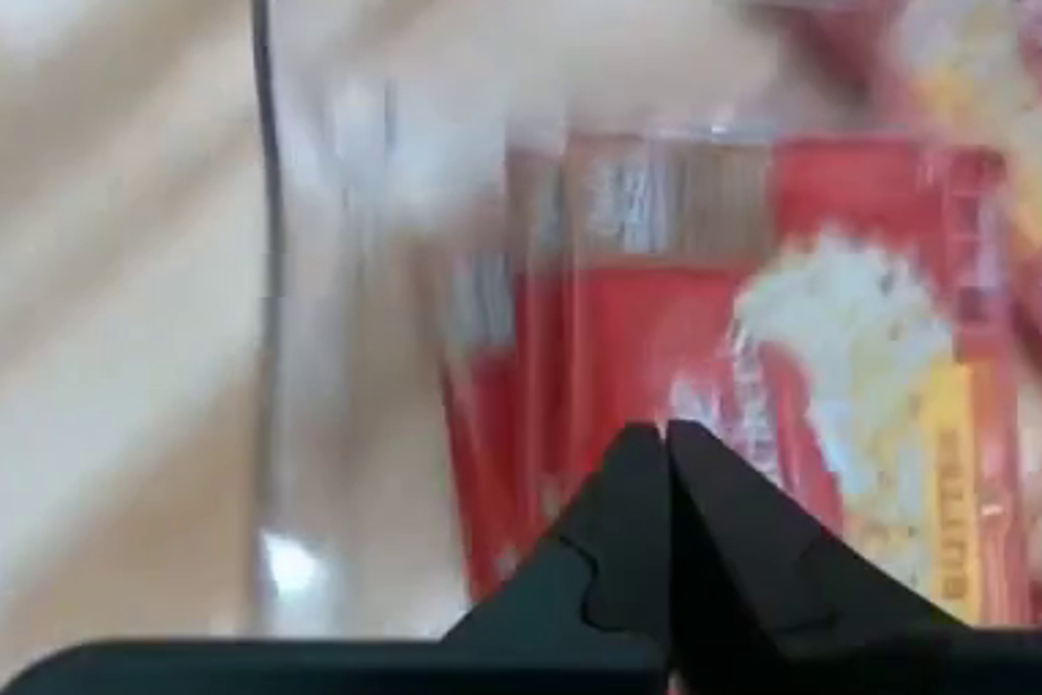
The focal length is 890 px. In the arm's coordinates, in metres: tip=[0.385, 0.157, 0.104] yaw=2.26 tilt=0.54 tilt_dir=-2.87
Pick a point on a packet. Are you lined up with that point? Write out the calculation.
Packet: pixel (792, 295)
Spot straight below the gripper: (531, 449)
Offset right in the picture ≈ 0.050 m
Offset up in the picture ≈ 0.031 m
Picture right, in the arm's axes = (cos(yaw), sin(yaw)) = (cos(2.26), sin(2.26)) = (-0.636, 0.772)
Picture up, in the arm's axes = (-sin(yaw), cos(yaw)) = (-0.772, -0.636)
Move = offset right · picture right + offset up · picture up = 0.050 · (-0.636, 0.772) + 0.031 · (-0.772, -0.636) = (-0.056, 0.019) m
Goal = tip + move = (0.385, 0.157) + (-0.056, 0.019) = (0.329, 0.176) m
Distance to move = √((-0.056)² + 0.019²) = 0.059 m
Lined up (within 0.02 m)? 0.059 ≥ 0.02, so no
